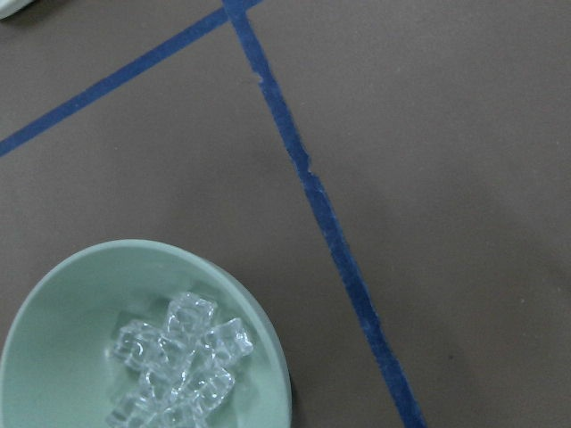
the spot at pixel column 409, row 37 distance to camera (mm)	205
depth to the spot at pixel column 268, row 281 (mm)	214
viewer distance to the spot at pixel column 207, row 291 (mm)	201
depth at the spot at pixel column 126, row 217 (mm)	240
